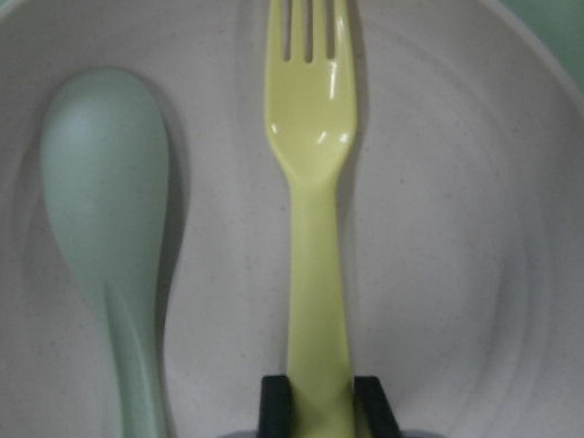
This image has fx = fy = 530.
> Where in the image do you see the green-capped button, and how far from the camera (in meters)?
green-capped button not visible
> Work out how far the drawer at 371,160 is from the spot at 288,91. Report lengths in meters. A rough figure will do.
no drawer in view
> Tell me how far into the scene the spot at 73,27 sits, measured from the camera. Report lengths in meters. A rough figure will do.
0.14
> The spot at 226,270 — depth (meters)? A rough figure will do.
0.16
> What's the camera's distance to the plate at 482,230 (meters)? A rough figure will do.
0.16
